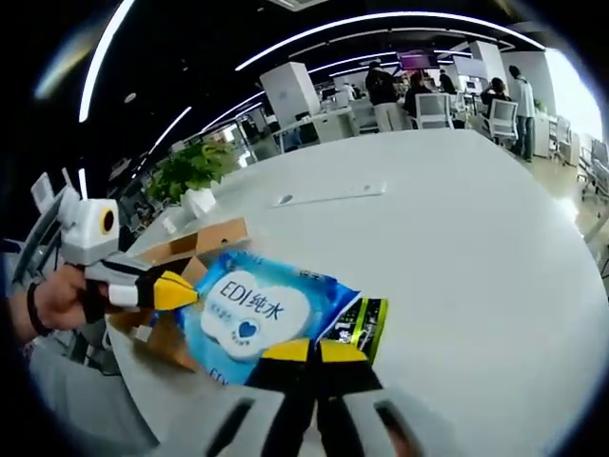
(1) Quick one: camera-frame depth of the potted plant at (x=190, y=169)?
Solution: 60.2 cm
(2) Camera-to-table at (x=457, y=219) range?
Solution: 25.9 cm
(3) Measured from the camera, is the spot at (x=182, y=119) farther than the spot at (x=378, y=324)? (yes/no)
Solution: yes
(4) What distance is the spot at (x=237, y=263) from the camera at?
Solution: 19.8 cm
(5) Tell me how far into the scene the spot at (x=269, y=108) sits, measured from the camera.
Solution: 476.9 cm
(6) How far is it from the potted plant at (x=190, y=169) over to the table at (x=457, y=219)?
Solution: 79.7 cm
